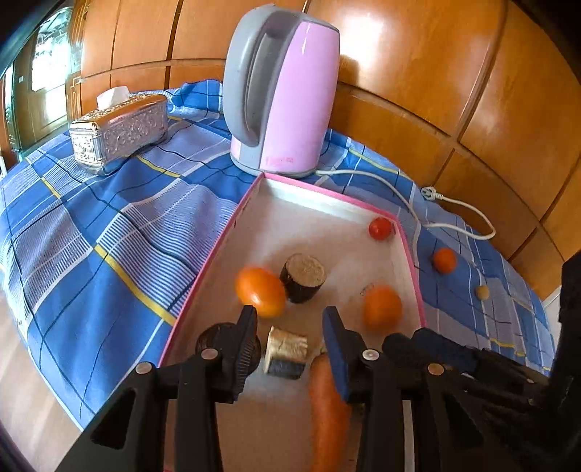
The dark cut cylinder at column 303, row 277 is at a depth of 0.171 m.
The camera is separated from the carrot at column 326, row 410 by 0.110 m.
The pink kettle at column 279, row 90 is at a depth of 0.213 m.
